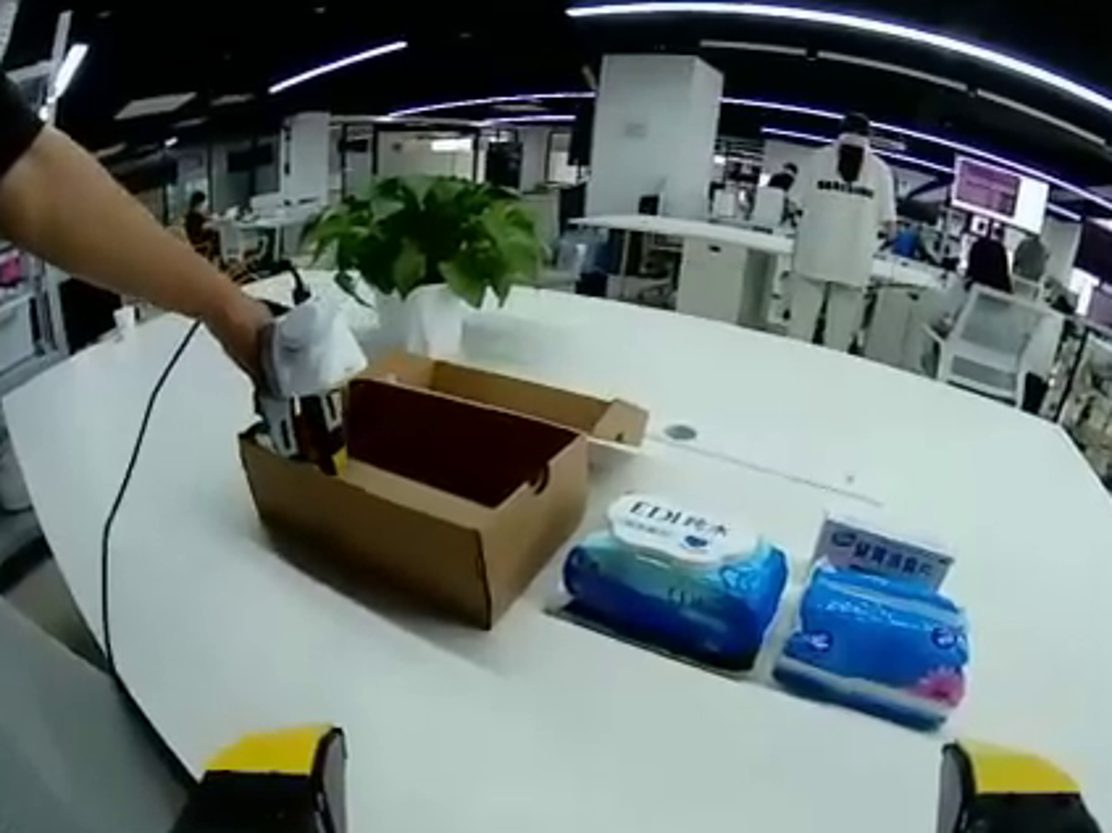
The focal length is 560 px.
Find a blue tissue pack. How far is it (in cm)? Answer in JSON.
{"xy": [679, 579], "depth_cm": 36.2}
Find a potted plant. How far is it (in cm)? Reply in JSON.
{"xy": [440, 243], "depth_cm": 71.1}
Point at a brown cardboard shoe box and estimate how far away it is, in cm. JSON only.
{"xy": [456, 492], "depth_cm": 51.7}
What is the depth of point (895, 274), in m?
2.989
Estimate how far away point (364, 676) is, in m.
0.321
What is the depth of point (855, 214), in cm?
239.1
